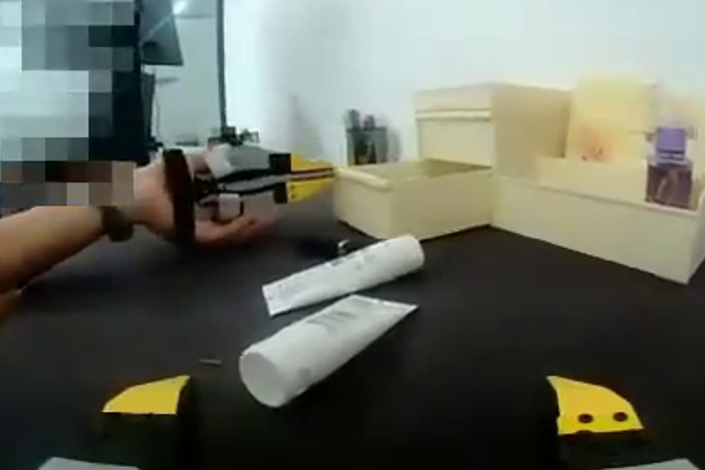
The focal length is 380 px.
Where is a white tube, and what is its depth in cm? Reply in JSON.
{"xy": [302, 353], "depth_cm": 15.1}
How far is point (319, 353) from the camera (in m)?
0.16
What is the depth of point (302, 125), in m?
1.34
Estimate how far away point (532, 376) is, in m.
0.15
